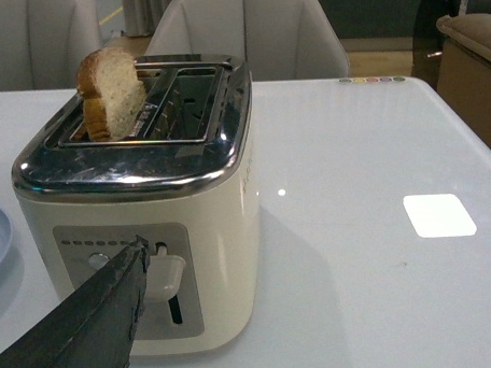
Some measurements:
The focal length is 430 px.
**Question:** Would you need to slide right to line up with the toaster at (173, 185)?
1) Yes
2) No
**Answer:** 2

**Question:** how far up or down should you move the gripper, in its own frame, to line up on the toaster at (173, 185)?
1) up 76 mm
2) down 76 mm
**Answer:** 2

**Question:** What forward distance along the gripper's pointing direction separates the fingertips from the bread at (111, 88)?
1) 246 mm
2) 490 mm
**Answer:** 1

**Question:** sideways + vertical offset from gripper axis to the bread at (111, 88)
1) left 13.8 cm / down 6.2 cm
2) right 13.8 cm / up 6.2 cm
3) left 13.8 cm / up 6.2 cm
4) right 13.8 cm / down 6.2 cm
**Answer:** 1

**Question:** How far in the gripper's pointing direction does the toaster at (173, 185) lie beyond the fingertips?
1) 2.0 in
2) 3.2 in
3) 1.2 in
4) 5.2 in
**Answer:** 4

